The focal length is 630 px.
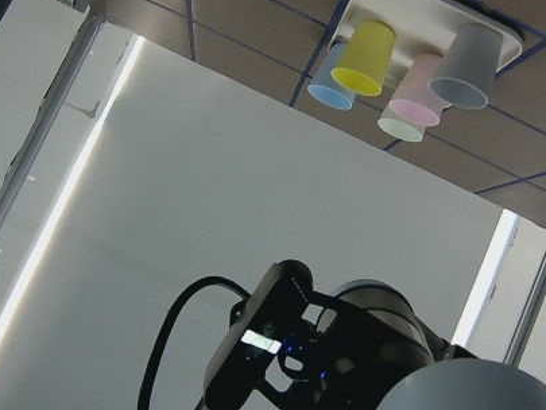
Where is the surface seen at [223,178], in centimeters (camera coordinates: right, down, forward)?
(-20.4, -10.7, 257.7)

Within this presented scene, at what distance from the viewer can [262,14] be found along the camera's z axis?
1026 mm

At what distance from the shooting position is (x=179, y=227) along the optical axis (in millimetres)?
2551

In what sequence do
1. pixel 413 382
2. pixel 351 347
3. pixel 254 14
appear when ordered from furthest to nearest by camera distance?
pixel 254 14 > pixel 351 347 > pixel 413 382

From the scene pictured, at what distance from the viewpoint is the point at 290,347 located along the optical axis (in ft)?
1.07

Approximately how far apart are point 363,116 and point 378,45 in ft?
1.38

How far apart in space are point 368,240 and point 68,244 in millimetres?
1220

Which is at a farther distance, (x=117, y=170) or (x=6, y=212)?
(x=117, y=170)

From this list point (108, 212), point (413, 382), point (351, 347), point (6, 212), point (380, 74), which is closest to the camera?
point (413, 382)

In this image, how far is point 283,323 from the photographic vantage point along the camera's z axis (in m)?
0.32

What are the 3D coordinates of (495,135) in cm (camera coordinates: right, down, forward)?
(39.0, -12.2, 109.2)

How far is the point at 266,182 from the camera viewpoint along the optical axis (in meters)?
2.59

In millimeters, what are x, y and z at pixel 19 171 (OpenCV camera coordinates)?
(-533, -69, 1335)

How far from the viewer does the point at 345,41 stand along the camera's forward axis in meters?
0.97

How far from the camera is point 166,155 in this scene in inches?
100.82

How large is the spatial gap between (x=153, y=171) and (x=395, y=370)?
2331 mm

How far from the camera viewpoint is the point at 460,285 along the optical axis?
8.710 feet

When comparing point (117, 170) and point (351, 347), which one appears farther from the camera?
point (117, 170)

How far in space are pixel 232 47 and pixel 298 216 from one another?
1422mm

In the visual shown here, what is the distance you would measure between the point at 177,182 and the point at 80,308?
0.63 m

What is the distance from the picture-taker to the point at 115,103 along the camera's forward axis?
8.367ft

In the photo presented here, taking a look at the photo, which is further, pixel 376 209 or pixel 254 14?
pixel 376 209

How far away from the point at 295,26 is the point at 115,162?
1670 millimetres
